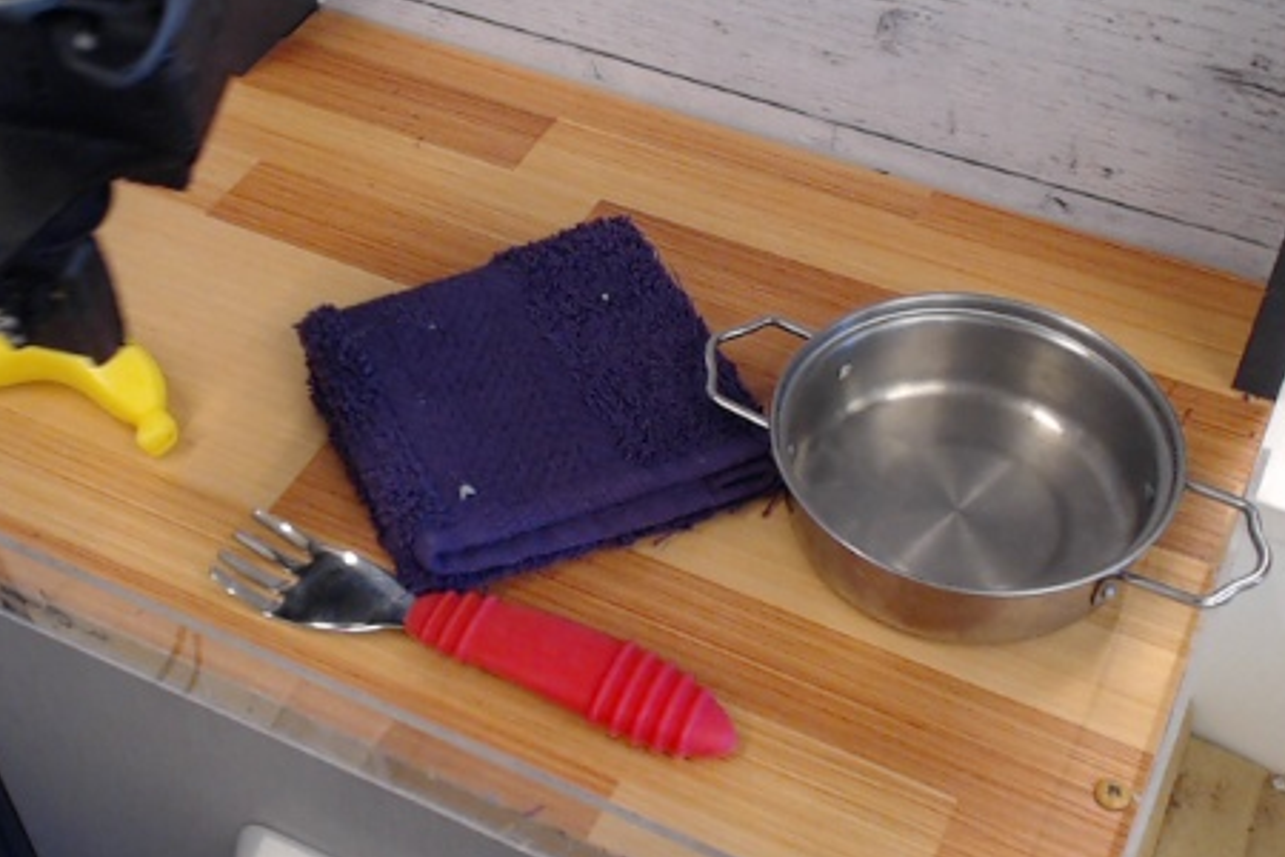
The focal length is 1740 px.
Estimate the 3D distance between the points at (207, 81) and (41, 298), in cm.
6.1
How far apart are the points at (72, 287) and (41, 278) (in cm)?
0.7
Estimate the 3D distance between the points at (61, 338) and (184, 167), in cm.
5.8
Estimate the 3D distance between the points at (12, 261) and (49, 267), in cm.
0.8
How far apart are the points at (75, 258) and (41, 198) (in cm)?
1.7
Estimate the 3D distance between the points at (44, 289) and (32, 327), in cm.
3.6
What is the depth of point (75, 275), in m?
0.377
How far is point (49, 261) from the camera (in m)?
0.373
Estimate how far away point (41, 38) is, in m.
0.349
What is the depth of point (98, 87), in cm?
35.9
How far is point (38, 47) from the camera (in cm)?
35.2
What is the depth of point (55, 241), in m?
0.376
